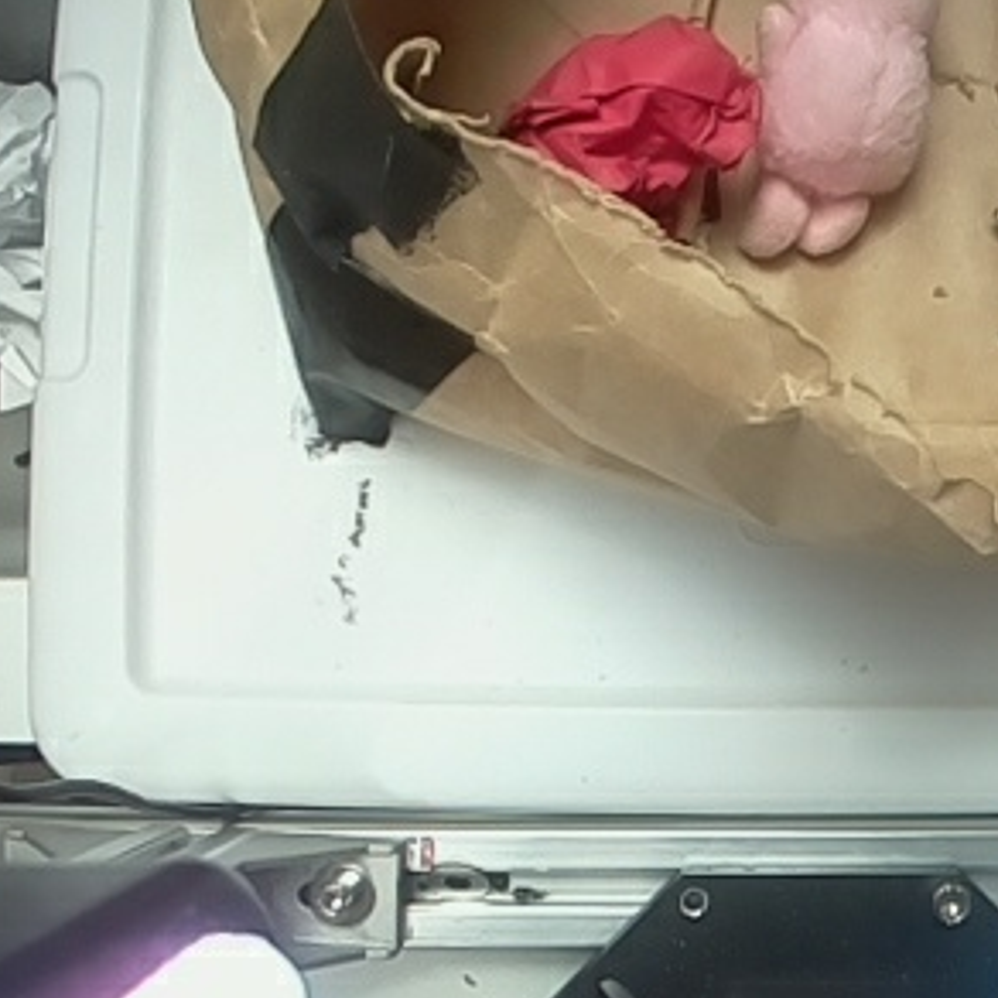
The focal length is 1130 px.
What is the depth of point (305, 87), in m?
0.167
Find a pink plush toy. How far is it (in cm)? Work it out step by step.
Position in the image: (845, 39)
Opposite edges: (764, 17), (927, 30)
Size in pixels = sqrt((927 - 764)^2 + (30 - 17)^2) = 164 px
Physical size: about 3.8 cm
Distance = focal length * physical size / size in pixels = 1130 * 3.8 / 164 = 26.2 cm
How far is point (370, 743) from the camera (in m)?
0.282
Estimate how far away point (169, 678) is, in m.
0.285
